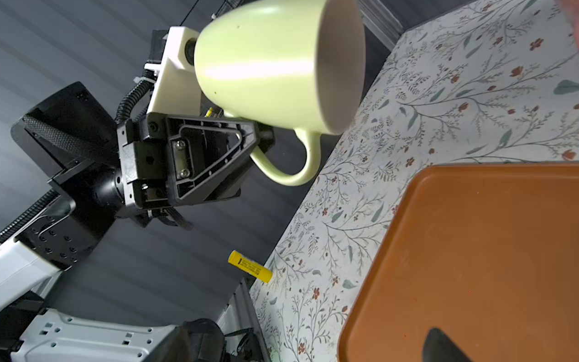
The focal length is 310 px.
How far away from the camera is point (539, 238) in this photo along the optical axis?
0.260 metres

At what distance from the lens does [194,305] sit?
79.2 cm

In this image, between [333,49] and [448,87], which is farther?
[448,87]

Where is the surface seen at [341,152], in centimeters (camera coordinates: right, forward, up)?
(12.0, 69.2, 6.2)

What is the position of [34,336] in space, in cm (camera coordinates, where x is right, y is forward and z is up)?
(-33.6, 43.2, -19.1)

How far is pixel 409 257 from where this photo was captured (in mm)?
374

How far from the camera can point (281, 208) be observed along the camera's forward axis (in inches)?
32.16

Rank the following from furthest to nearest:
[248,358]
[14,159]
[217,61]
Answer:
[14,159]
[248,358]
[217,61]

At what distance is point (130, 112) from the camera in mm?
271

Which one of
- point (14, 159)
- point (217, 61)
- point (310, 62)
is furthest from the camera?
point (14, 159)

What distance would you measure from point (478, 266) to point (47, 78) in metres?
0.796

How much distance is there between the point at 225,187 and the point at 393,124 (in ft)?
1.379

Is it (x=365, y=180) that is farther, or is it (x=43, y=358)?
(x=365, y=180)

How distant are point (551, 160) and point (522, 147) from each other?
0.036 m

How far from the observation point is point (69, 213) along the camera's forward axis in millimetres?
296

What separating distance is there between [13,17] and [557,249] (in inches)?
35.34

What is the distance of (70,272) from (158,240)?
0.180 m

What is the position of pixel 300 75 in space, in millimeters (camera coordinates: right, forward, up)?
(6, 167, 55)

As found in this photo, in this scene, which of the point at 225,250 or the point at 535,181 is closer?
the point at 535,181

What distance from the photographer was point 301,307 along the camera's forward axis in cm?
52.1

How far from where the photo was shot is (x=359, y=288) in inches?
16.83

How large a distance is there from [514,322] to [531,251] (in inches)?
2.34

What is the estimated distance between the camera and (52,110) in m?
0.258
